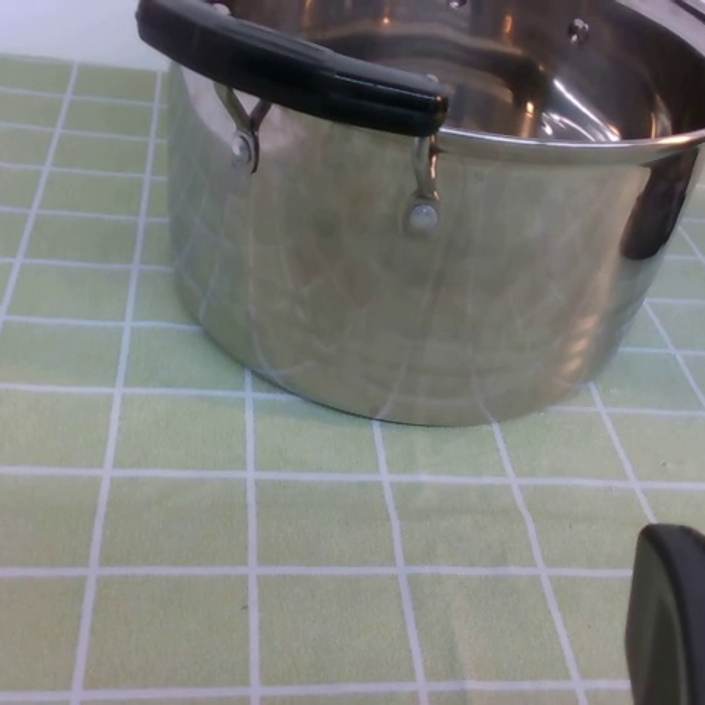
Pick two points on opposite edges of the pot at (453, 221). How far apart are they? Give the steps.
Real span ~ 18.7 cm
Edges: (169, 212), (680, 212)
Apparent span = 680 - 169 = 511 px
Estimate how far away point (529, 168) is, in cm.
25.9
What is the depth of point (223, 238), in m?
0.313
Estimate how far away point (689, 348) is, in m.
0.418
